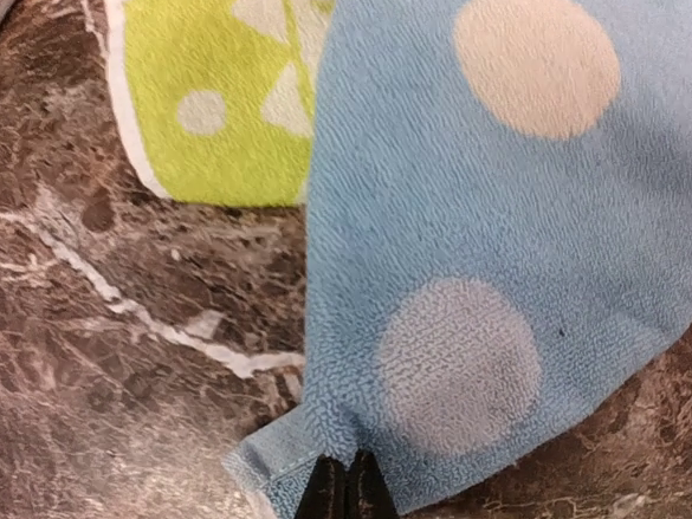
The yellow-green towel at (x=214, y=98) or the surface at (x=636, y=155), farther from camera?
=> The yellow-green towel at (x=214, y=98) is more distant.
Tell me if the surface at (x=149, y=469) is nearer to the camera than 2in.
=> No
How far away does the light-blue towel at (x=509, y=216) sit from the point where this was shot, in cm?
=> Around 9.4cm.
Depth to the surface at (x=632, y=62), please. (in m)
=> I'd estimate 0.081m.
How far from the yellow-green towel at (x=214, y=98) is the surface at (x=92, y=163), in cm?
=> My estimate is 6.3cm.
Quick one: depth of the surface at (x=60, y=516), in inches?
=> Maybe 4.6in.
